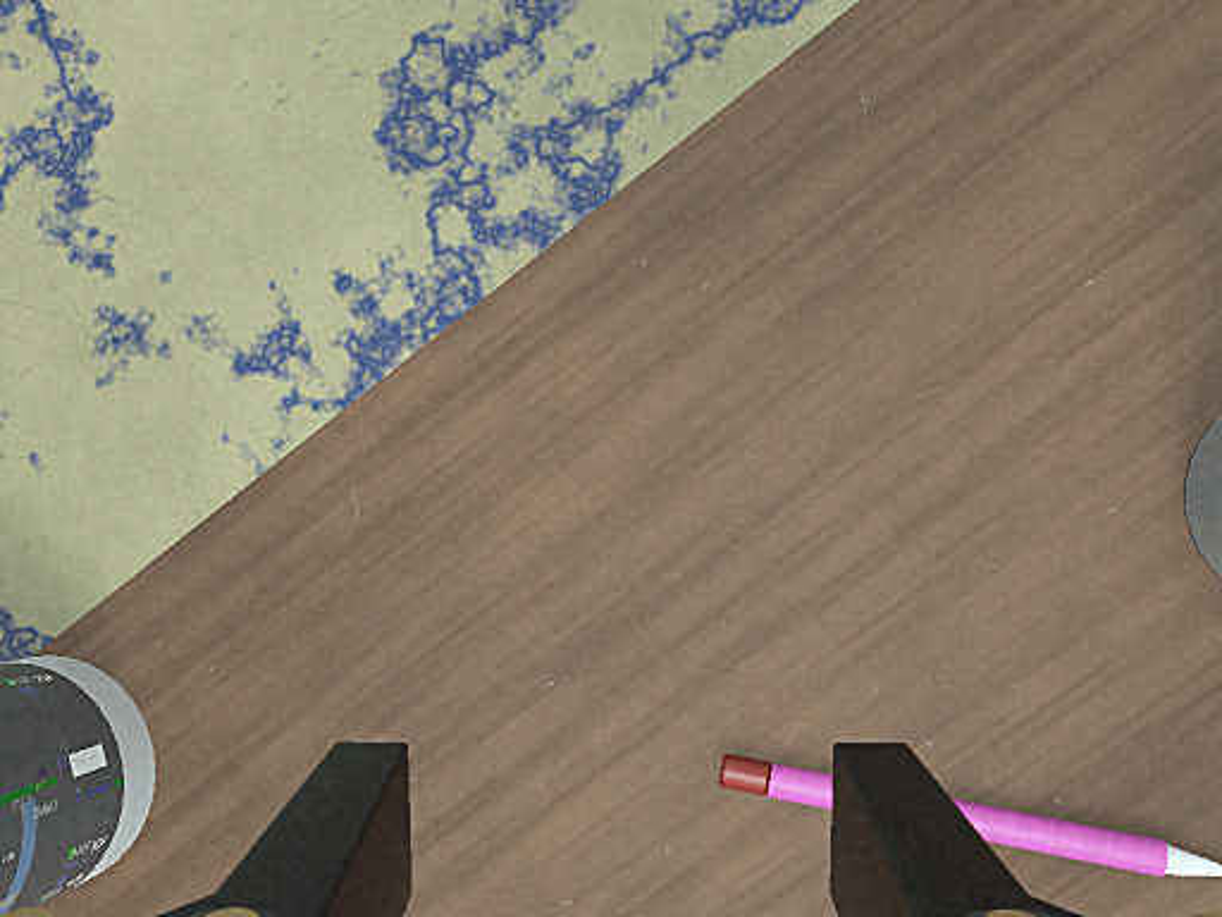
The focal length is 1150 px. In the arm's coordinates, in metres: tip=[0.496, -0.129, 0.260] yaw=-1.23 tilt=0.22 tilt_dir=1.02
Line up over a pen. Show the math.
Pen: at (989, 822)
Spot straight below the gripper: (713, 641)
Offset right in the picture ≈ 0.065 m
Offset up in the picture ≈ -0.040 m
Picture right, in the arm's axes = (cos(yaw), sin(yaw)) = (cos(-1.23), sin(-1.23)) = (0.334, -0.942)
Picture up, in the arm's axes = (-sin(yaw), cos(yaw)) = (0.942, 0.334)
Move = offset right * picture right + offset up * picture up = 0.065 * (0.334, -0.942) + (-0.040) * (0.942, 0.334) = (-0.016, -0.075) m
New position = tip + move = (0.496, -0.129) + (-0.016, -0.075) = (0.480, -0.204) m
Length of the move = sqrt((-0.016)^2 + (-0.075)^2) = 0.077 m
Lined up before the move (within 0.02 m)? 0.077 >= 0.02, so no
